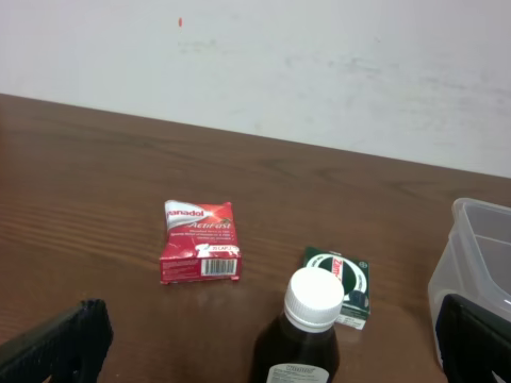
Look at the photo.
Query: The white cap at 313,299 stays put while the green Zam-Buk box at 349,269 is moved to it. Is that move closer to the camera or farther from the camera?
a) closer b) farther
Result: a
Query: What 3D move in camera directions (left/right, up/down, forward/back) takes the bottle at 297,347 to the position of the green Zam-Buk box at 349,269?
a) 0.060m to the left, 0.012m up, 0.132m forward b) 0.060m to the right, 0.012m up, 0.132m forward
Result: b
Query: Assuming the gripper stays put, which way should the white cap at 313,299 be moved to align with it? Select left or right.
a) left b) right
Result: a
